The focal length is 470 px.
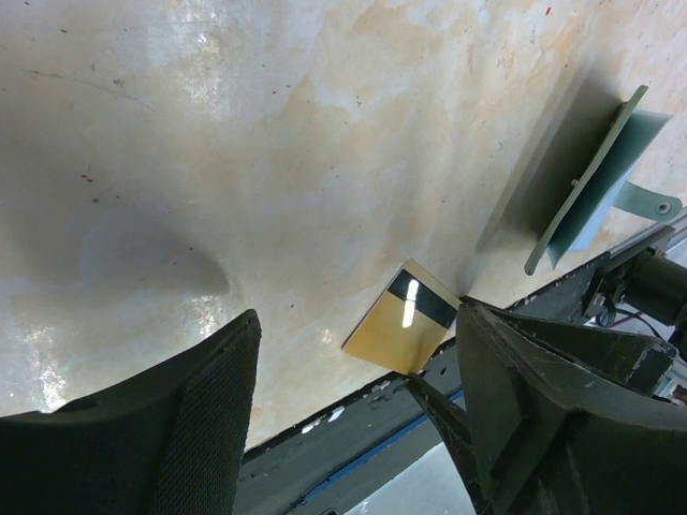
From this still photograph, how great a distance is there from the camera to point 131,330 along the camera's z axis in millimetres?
138

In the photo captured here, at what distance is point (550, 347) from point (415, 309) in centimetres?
6.8

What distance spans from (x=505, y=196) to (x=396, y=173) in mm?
92

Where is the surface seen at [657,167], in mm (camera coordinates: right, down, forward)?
(276, -79, 392)

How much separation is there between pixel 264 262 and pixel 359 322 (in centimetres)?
7.2

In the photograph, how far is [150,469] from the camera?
2.80 inches

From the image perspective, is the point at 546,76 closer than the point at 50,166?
No

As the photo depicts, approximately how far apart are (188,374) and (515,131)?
18.6cm

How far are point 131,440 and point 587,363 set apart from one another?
18.5 centimetres

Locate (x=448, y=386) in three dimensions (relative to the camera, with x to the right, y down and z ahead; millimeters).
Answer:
(75, 92, 327)

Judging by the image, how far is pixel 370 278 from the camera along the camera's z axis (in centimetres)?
20.2

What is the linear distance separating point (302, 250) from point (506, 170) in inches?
4.77

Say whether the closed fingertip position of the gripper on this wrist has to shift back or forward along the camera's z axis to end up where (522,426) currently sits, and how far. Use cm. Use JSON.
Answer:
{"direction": "back", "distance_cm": 5.6}

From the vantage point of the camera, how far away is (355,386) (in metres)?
0.245

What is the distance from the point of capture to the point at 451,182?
7.99 inches

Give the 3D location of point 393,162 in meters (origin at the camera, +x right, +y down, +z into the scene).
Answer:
(0.019, -0.035, 0.172)

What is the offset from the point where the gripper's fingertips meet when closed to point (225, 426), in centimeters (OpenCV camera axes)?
(-3.4, 2.0, -4.1)

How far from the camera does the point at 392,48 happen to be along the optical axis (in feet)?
0.474

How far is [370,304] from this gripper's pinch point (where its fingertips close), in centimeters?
6.4

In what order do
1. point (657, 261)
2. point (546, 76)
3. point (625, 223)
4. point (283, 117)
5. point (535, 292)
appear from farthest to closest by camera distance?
point (657, 261) > point (625, 223) > point (535, 292) > point (546, 76) > point (283, 117)

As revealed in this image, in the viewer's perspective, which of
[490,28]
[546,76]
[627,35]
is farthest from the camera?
[627,35]

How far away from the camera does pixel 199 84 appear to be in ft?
0.372

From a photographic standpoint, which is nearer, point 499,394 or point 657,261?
point 499,394

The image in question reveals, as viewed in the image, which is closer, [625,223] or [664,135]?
[664,135]

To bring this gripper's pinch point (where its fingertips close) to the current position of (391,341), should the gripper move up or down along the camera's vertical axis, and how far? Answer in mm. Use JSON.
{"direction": "down", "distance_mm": 25}

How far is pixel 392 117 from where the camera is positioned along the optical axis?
0.525ft

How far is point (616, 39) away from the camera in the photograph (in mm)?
231
